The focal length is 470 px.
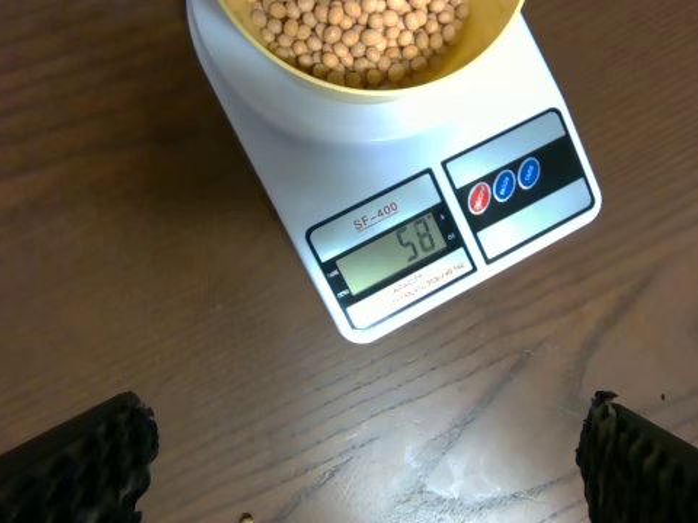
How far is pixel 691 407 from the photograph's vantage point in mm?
254

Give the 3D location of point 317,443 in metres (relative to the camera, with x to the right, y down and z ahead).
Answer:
(-0.015, 0.091, 0.238)

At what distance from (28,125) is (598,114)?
293mm

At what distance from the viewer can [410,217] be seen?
224mm

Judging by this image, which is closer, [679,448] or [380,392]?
[679,448]

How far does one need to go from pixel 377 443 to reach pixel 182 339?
0.11m

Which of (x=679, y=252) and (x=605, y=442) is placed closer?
(x=605, y=442)

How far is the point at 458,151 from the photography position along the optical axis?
225mm

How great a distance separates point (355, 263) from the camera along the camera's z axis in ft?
0.73

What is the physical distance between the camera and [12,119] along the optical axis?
0.23 m

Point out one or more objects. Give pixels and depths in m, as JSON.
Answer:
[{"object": "white flat scale", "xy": [275, 160], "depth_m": 0.217}]

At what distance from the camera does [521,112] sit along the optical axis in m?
0.23

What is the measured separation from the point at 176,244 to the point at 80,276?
0.153ft

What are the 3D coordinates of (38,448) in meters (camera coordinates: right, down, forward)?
(-0.046, 0.028, 0.072)

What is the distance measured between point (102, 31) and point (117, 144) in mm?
56

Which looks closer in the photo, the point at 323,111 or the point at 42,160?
the point at 323,111

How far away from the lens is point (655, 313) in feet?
0.83

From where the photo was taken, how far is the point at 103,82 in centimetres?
23.5
